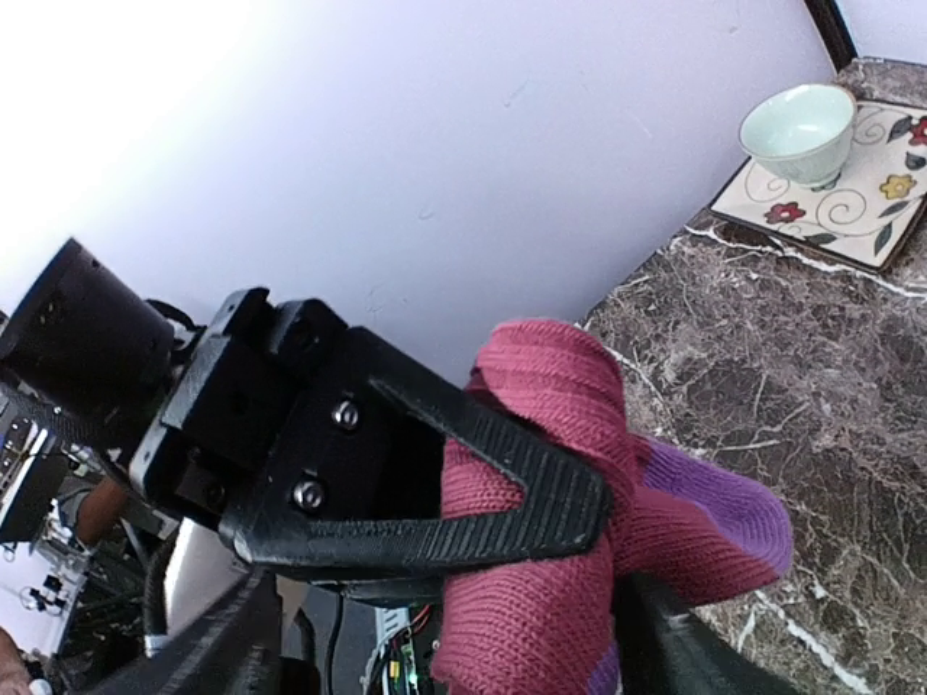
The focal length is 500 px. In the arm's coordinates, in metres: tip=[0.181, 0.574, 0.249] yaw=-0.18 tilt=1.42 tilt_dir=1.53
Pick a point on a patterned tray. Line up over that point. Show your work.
Patterned tray: pixel (861, 217)
Spot straight below the gripper: (451, 600)
Gap right in the image: about 0.249 m
Gap up in the image: about 0.259 m
Image right, in the arm's axes = (cos(yaw), sin(yaw)) = (cos(-0.18), sin(-0.18)) = (0.984, -0.179)
Image up, in the arm's axes = (-sin(yaw), cos(yaw)) = (0.179, 0.984)
Move = gap right * image right + gap up * image up = 0.249 * (0.984, -0.179) + 0.259 * (0.179, 0.984) = (0.291, 0.210) m
Goal = tip + move = (0.181, 0.574) + (0.291, 0.210) = (0.472, 0.784) m
Length of the move = sqrt(0.291^2 + 0.210^2) = 0.359 m
Already lined up (within 0.02 m)? 0.359 >= 0.02, so no
